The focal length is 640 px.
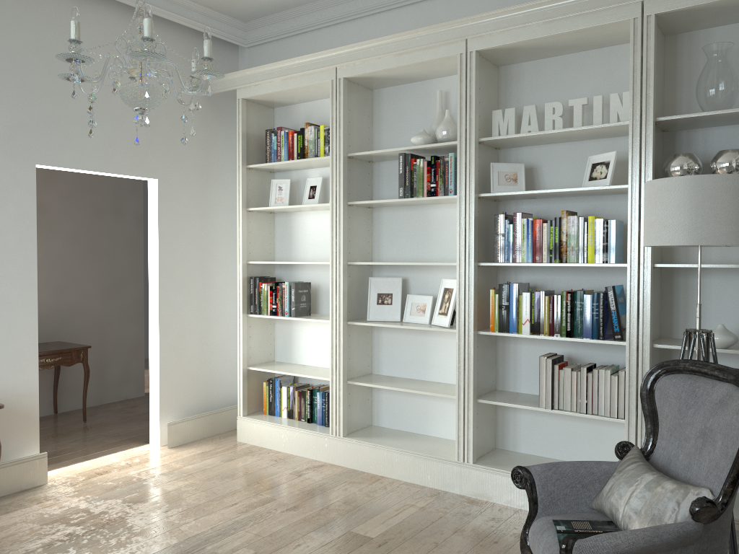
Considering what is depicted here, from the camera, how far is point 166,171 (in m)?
4.81

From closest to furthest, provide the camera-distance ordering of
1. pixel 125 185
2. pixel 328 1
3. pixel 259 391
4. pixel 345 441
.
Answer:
pixel 345 441, pixel 328 1, pixel 259 391, pixel 125 185

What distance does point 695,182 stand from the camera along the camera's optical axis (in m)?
2.45

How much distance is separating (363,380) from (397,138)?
1708 mm

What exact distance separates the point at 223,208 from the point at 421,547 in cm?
321

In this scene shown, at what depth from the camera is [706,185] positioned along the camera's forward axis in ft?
7.99

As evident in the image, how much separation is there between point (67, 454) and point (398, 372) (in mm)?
2454

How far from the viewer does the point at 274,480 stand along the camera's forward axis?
4.08 metres

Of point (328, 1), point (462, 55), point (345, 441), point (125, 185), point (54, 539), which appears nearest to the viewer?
point (54, 539)

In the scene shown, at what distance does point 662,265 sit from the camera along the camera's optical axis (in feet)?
10.5

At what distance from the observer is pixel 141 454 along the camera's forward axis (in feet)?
15.2

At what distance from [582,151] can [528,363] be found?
1.32m

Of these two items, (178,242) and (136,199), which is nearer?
(178,242)

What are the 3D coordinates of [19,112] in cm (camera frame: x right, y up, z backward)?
(-215, 101, -392)

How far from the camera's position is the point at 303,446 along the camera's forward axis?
4553mm

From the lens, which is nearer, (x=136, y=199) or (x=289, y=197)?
(x=289, y=197)

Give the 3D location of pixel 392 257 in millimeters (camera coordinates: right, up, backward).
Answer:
(161, 136, -4546)

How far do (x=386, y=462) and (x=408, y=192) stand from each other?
5.72ft

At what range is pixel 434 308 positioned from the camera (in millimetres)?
4356

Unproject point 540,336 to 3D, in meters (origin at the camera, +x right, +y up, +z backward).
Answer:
(0.96, -0.33, -3.59)

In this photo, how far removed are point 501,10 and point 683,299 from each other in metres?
1.87

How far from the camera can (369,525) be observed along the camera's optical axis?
339 cm

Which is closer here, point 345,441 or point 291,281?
point 345,441
